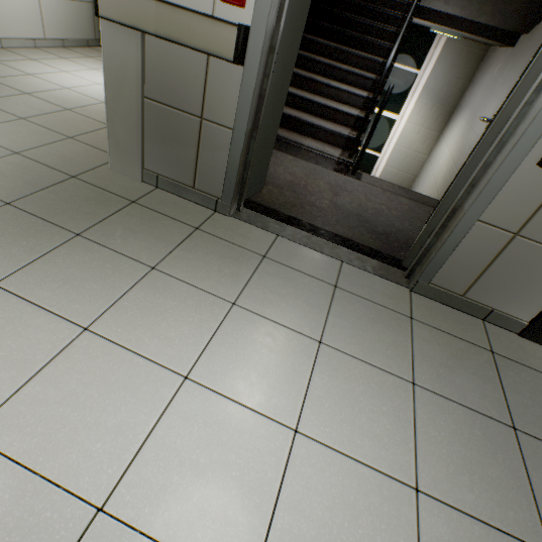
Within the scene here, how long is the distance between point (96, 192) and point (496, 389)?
2729 millimetres

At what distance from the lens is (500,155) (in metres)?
1.73

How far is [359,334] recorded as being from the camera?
182 cm

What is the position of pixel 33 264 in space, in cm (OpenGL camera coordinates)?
(-120, 3, -160)

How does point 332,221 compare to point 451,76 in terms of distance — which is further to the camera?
point 451,76

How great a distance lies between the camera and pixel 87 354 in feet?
4.34

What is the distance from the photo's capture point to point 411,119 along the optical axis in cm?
704

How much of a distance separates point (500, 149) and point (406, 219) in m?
1.40

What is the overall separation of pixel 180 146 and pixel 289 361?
1628mm

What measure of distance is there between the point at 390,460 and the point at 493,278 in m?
1.36

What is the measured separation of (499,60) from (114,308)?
6705 mm

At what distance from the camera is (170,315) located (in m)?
1.58

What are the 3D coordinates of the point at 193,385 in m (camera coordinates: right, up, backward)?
(-0.33, -0.48, -1.34)

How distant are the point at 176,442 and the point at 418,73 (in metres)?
7.99

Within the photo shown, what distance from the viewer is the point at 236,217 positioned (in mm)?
2419

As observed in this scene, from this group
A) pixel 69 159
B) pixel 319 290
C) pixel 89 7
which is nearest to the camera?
pixel 319 290

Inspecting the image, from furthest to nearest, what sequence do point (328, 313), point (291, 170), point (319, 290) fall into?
point (291, 170) > point (319, 290) > point (328, 313)

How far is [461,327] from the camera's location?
210 cm

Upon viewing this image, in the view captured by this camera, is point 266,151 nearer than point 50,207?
No

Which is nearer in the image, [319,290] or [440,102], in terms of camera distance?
[319,290]

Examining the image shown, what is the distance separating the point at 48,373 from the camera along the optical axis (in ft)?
4.02

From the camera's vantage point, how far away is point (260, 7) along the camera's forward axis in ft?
5.35

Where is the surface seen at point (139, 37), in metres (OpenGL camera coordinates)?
(-0.78, 1.38, -1.88)
